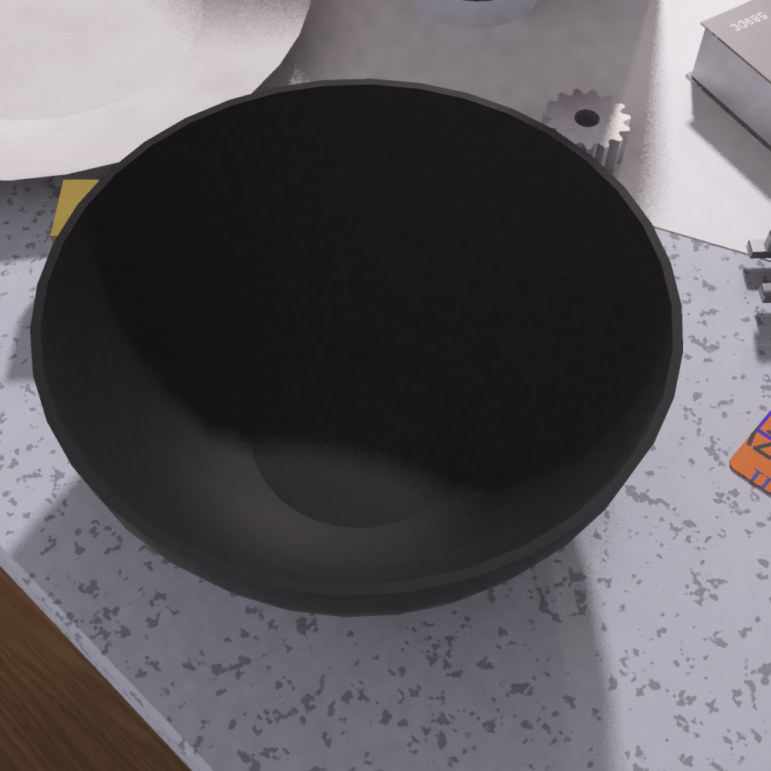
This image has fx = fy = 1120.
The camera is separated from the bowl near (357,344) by 41.4 cm.
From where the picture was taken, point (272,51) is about 48.2 cm away.
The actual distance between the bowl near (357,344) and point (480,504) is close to 8.0 cm.
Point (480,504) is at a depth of 37.2 cm.
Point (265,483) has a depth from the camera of 38.0 cm.
